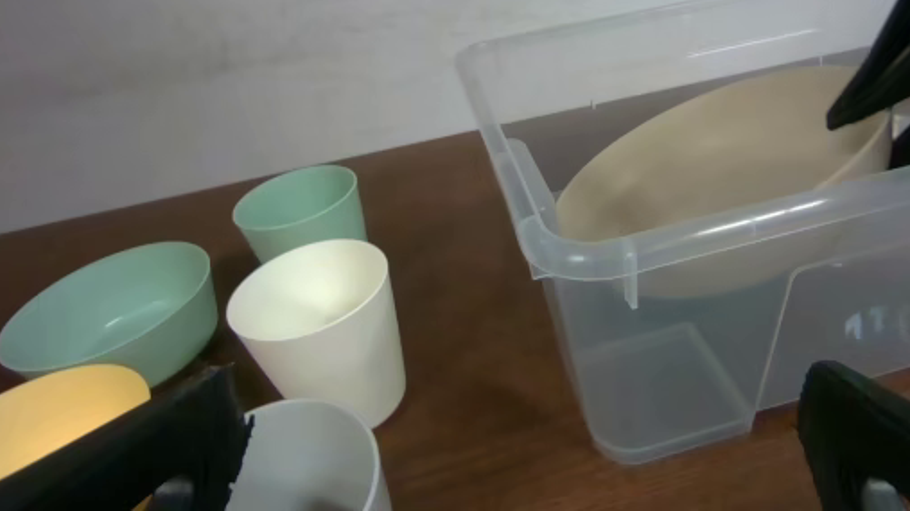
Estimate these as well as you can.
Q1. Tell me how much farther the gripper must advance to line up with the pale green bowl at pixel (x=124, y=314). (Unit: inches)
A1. Approximately 10.3 inches

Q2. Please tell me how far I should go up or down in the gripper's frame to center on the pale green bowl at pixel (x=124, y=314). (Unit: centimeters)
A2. Down 19.2 centimeters

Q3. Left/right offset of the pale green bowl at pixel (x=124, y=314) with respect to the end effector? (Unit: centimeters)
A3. Left 28.9 centimeters

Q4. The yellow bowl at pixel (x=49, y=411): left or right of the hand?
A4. Left

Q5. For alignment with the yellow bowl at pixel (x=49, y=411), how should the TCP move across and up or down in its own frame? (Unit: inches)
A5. Left 9.9 inches, down 6.5 inches

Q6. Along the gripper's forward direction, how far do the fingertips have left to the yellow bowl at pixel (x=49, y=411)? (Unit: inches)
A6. Approximately 5.9 inches

